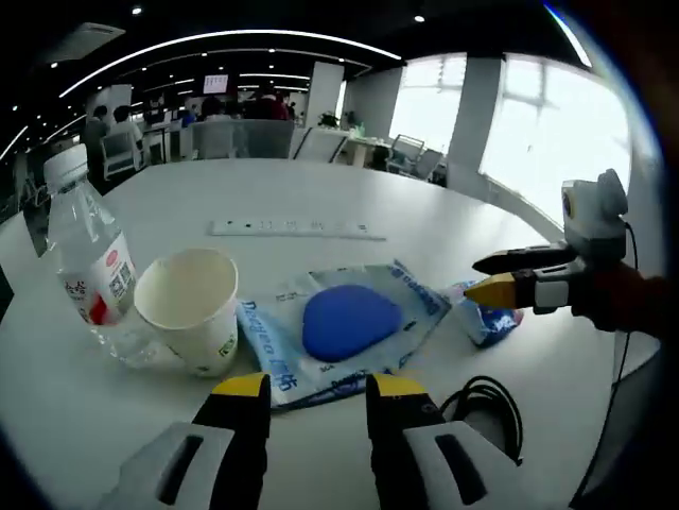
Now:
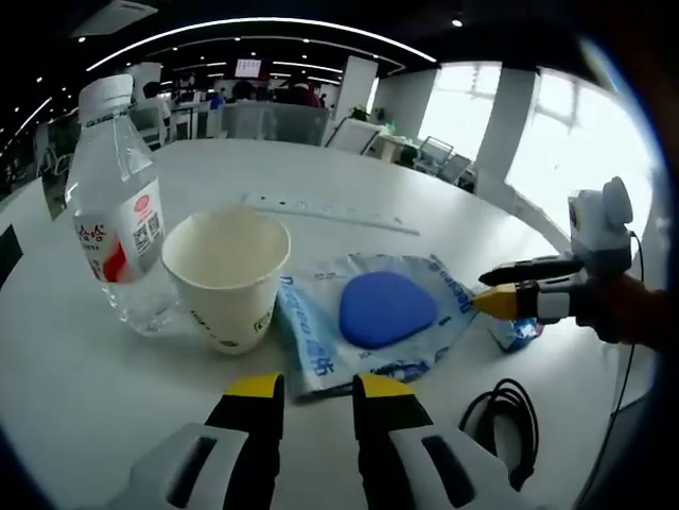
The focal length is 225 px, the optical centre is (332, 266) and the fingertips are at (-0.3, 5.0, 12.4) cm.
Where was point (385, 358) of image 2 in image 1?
[347, 369]
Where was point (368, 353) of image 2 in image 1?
[330, 366]
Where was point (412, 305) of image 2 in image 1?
[374, 314]
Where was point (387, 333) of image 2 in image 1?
[350, 344]
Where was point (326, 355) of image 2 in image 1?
[289, 371]
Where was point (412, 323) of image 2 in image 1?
[375, 332]
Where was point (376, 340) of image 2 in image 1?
[338, 352]
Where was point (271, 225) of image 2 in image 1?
[222, 261]
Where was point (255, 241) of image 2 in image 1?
[215, 275]
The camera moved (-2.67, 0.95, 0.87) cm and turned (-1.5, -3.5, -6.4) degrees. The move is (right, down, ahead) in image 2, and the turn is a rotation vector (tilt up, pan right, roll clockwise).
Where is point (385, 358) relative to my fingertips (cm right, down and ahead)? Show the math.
Match in image 1: (347, 369)
Lens distortion: too large to triangulate
Estimated depth ≈ 15.9 cm
Right of the camera ≈ 4.0 cm
Down from the camera ≈ 7.1 cm
From the fingertips = (right, down, depth) − fingertips = (4.0, 7.1, 15.9) − (-0.3, 5.0, 12.4) = (4.3, 2.1, 3.5) cm
Is that point where the fingertips would close? no
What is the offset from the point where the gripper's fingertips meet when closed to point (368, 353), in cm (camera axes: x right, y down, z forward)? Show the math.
Match in image 1: (330, 366)
Lens distortion: too large to triangulate
Estimated depth ≈ 15.9 cm
Right of the camera ≈ 2.7 cm
Down from the camera ≈ 6.6 cm
From the fingertips = (right, down, depth) − fingertips = (2.7, 6.6, 15.9) − (-0.3, 5.0, 12.4) = (3.0, 1.6, 3.5) cm
Is that point where the fingertips would close? no
